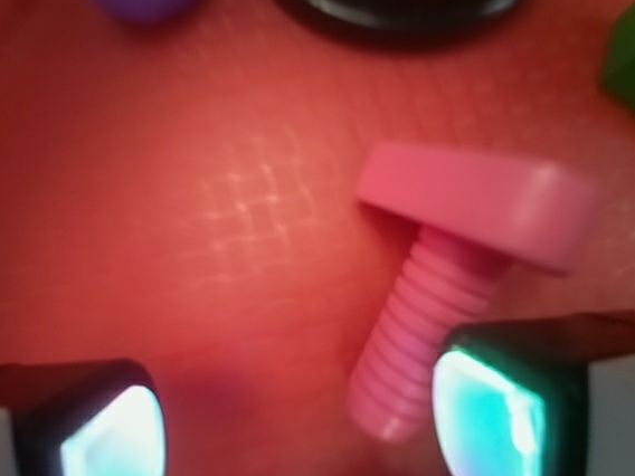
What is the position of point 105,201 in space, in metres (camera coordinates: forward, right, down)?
(0.096, -0.057, -0.010)

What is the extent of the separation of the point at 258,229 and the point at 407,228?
1.53 inches

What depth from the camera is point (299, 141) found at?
98mm

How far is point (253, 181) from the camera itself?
97mm

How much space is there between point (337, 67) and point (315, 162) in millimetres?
27

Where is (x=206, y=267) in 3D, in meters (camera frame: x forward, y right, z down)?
(0.095, -0.029, 0.008)

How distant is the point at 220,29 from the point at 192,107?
0.02 meters

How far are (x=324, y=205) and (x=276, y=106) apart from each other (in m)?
0.03

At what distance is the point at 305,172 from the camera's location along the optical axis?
0.10 m

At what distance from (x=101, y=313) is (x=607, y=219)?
0.14 m

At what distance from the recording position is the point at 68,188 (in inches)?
3.76

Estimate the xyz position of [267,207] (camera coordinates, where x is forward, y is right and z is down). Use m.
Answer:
(0.097, -0.013, -0.008)

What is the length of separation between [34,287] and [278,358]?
70 mm

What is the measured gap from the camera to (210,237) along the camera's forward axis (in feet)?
0.32

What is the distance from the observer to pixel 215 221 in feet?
0.32

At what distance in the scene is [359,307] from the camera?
0.10 metres

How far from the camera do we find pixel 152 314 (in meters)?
0.09

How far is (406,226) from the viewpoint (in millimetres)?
97
